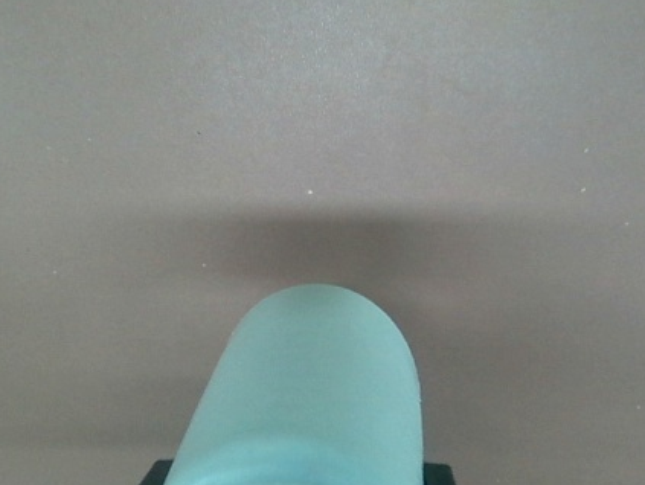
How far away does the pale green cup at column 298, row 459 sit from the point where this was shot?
Estimated at 10.8 cm.

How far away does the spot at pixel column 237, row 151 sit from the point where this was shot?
Estimated at 25.9 cm.

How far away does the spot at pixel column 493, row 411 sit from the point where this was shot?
Estimated at 27.0 cm.

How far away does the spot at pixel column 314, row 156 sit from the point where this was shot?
Estimated at 25.7 cm.

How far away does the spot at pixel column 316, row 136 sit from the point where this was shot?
Estimated at 25.5 cm.

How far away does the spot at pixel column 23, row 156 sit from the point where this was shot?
Estimated at 26.5 cm.

